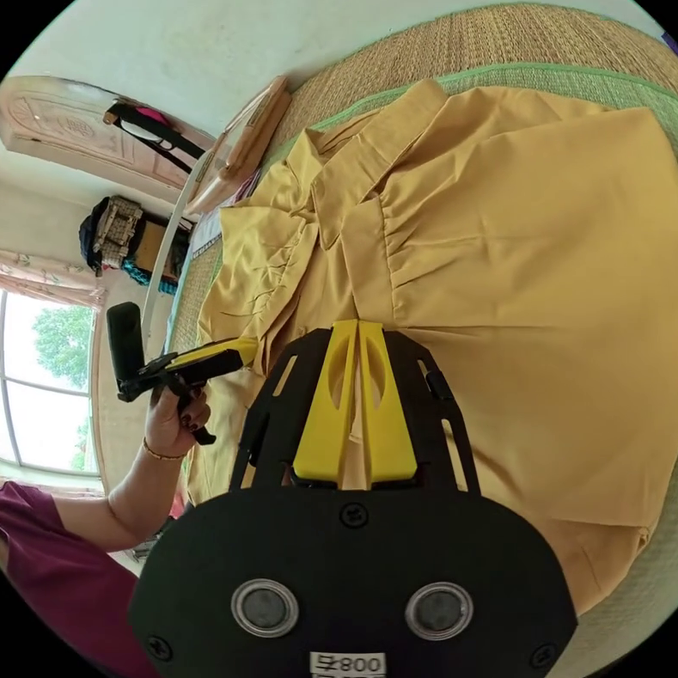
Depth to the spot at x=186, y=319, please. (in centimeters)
Around 66.7 centimeters.
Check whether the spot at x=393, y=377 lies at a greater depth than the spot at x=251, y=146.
No.
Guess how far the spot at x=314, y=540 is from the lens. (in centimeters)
Around 4.1 centimeters.
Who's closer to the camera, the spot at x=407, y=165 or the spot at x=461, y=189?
The spot at x=461, y=189.
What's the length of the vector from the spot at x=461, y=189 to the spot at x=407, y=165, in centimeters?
Around 6.7 centimeters.
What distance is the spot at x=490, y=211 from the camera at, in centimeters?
Around 14.0 centimeters.
